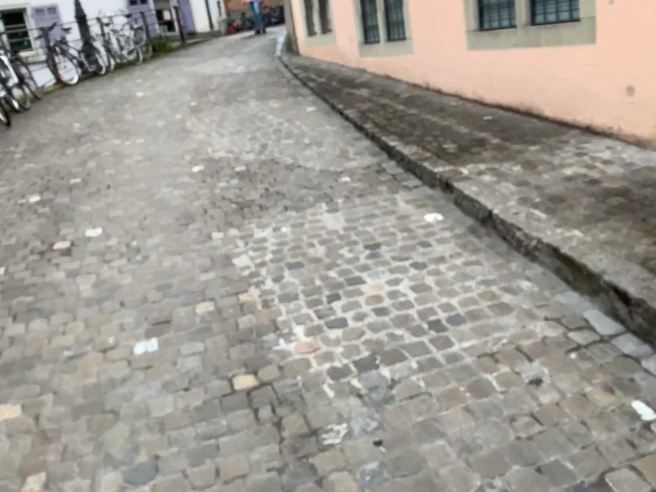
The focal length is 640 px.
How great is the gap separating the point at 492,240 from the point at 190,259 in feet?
5.11

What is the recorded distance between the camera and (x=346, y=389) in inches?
87.7

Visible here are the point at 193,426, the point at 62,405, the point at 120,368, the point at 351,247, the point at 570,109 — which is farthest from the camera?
the point at 570,109

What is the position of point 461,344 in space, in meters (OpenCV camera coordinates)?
(0.50, 0.37, 2.41)

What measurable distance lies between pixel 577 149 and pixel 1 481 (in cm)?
352

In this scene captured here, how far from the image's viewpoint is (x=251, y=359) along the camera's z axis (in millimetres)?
2453

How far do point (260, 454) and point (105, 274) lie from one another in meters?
1.67

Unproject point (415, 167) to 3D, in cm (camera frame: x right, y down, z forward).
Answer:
(60, -53, 433)

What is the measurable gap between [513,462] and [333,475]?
52cm

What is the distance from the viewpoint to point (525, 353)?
91.4 inches

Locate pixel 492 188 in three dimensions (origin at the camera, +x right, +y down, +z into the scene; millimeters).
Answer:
(902, -314, 3500)

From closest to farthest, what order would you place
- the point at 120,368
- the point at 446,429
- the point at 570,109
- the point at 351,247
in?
the point at 446,429, the point at 120,368, the point at 351,247, the point at 570,109

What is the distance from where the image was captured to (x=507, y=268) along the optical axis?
293cm

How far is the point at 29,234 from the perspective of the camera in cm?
390

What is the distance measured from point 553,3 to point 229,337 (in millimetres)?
3328

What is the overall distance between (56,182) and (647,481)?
174 inches

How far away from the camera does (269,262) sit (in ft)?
10.6

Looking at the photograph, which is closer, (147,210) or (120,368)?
(120,368)

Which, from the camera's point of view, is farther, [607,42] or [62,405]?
[607,42]

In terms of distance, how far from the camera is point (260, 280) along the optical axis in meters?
3.05

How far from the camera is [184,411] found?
2.21 meters

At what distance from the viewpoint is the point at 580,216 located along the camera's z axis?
3.02 m

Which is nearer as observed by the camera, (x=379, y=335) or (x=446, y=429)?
(x=446, y=429)
